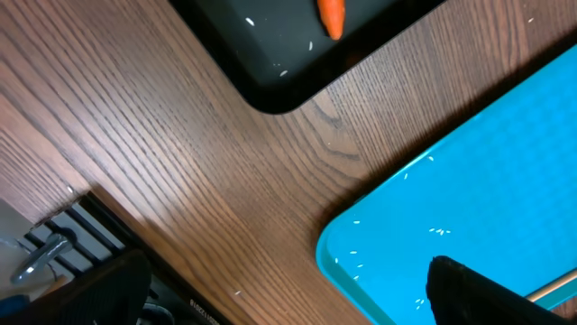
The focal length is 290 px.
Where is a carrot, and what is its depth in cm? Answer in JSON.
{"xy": [331, 14], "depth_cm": 19.0}
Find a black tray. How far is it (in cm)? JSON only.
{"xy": [261, 50], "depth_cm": 20.8}
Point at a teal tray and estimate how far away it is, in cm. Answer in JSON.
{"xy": [475, 206], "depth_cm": 29.2}
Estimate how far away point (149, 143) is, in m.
0.23
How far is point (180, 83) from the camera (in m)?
0.21
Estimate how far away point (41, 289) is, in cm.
24.0
